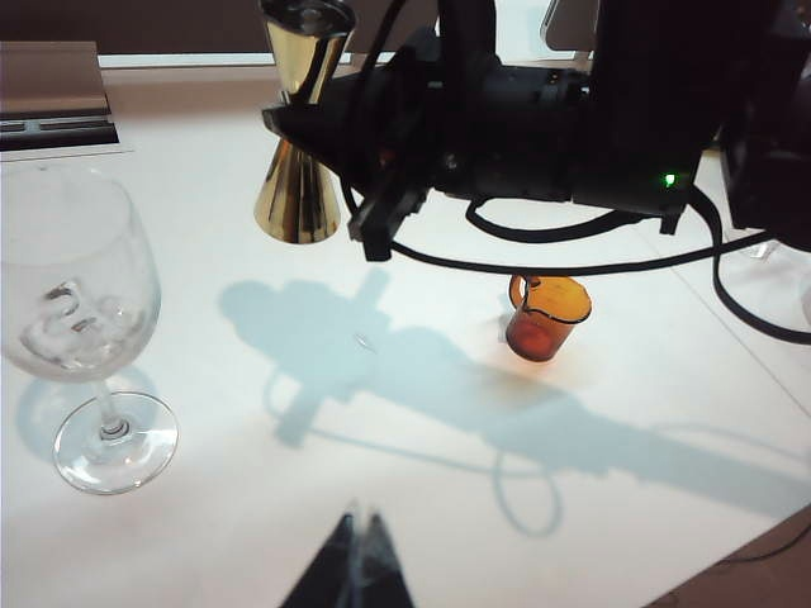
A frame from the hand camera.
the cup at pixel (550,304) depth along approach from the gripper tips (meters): 0.365
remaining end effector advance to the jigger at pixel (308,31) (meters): 0.206
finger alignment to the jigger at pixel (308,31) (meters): left 0.038 and up 0.062
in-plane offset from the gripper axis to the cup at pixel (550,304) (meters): right 0.120 and down 0.157
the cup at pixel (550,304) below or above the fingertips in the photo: above
